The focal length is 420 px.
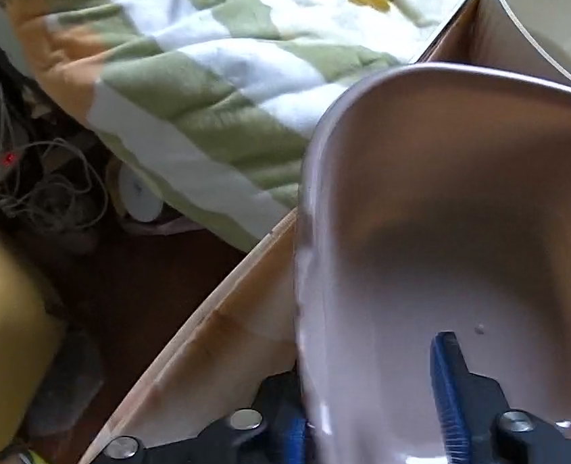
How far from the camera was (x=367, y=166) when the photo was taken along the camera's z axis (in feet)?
0.429

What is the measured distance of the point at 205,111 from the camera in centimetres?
42.9

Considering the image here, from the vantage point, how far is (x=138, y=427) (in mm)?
118

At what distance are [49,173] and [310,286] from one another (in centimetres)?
85.0

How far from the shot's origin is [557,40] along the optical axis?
18.8 cm

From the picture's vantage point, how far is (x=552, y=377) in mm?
140

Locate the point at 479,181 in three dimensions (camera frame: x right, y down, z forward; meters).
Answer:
(0.074, -0.020, 0.147)

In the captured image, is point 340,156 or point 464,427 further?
point 340,156

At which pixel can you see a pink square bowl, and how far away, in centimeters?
[490,257], 15.4 centimeters

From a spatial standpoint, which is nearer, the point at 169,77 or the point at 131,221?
the point at 169,77

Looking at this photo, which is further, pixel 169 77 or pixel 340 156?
pixel 169 77

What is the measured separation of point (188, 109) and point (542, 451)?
1.438ft

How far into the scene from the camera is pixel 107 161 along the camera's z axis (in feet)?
2.617

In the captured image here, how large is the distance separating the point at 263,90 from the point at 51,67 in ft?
0.941

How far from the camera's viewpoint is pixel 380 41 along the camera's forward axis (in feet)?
1.516

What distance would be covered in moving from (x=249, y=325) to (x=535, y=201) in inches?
4.86

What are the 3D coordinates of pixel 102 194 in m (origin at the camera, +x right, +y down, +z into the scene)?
(-0.394, -0.079, 0.825)

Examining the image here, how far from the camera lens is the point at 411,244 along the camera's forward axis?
0.154m
